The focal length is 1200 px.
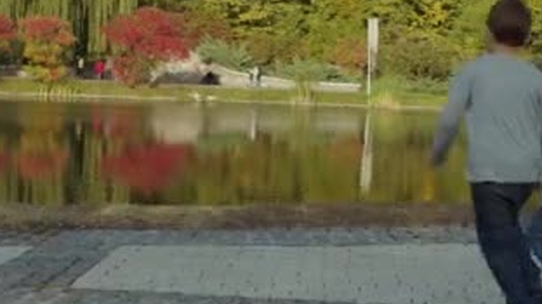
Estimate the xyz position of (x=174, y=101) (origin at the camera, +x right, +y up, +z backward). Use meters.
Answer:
(-2.90, 1.51, -36.05)

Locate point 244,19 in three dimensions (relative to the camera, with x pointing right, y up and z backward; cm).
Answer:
(-103, 506, -4598)

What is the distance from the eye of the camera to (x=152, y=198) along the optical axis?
12.6m

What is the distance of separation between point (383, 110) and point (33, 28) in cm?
1091

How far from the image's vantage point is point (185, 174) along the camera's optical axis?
49.1ft

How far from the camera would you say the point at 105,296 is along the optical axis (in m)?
6.13

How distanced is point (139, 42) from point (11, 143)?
2026 cm

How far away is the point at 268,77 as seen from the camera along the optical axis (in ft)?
144

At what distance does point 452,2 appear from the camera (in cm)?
4644

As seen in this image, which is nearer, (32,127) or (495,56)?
(495,56)

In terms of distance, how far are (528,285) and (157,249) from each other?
3.15 m

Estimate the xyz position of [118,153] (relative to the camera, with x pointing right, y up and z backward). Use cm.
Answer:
(-219, -2, -1725)

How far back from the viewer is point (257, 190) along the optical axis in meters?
13.6

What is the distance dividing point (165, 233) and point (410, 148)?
12.2 metres

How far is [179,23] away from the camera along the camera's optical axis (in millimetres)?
39608

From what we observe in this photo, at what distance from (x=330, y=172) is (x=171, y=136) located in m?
6.14

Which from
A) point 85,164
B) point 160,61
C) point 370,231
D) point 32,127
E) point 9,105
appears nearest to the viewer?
point 370,231

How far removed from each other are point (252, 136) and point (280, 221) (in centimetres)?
1271

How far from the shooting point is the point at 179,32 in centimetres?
3961

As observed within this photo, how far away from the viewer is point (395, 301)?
6.15 meters

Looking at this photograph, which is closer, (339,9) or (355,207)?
(355,207)

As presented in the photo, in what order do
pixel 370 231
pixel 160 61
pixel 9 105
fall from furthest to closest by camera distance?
pixel 160 61, pixel 9 105, pixel 370 231

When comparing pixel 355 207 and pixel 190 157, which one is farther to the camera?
pixel 190 157
